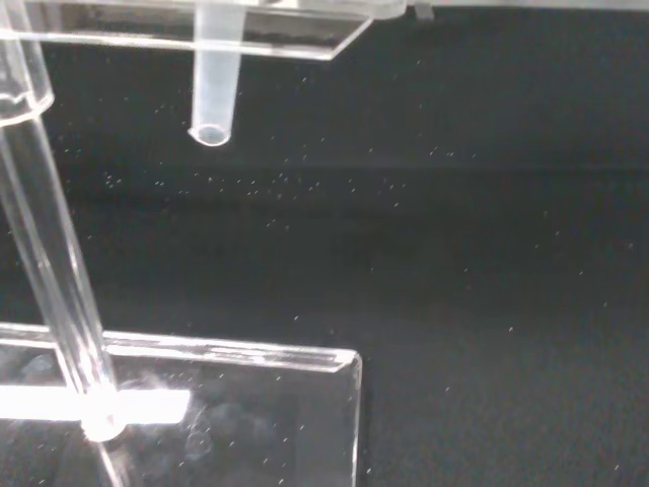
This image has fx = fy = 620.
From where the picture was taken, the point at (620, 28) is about 66.0 cm away.
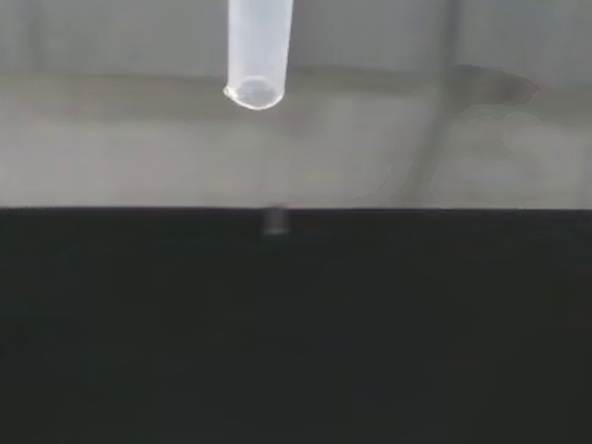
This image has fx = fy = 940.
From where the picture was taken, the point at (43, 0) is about 105.2 cm away.
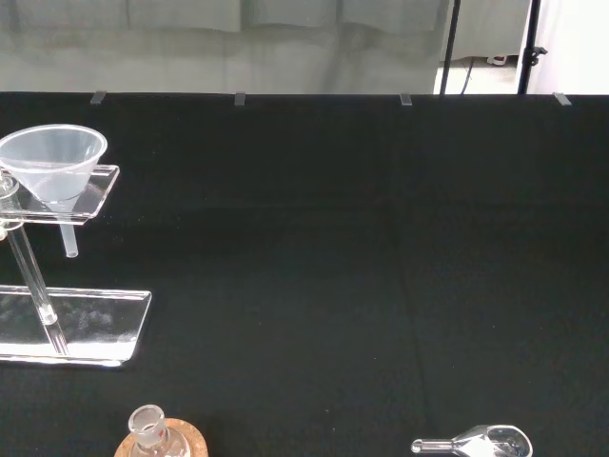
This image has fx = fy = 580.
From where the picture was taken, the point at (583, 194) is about 83.9 cm away.
